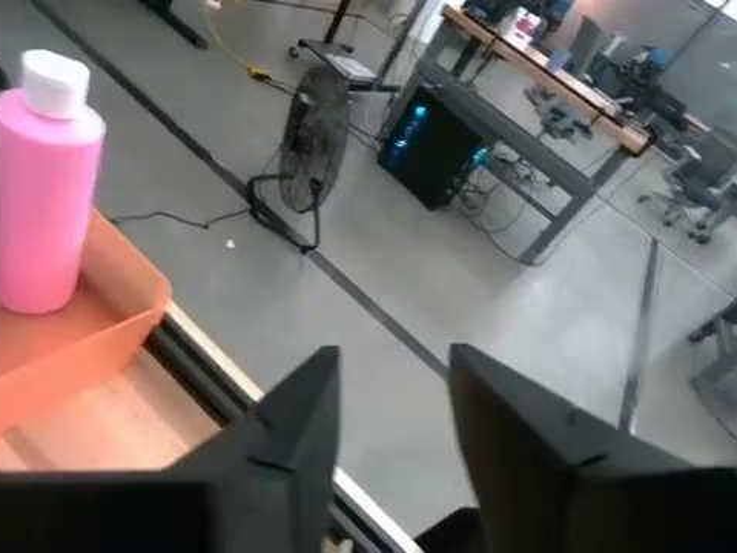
Input: For a straight-on approach to the paint bottles, what lateral and vertical repositioning does the gripper need first?
Options: right by 171 millimeters and up by 11 millimeters | left by 171 millimeters and up by 11 millimeters
Output: left by 171 millimeters and up by 11 millimeters
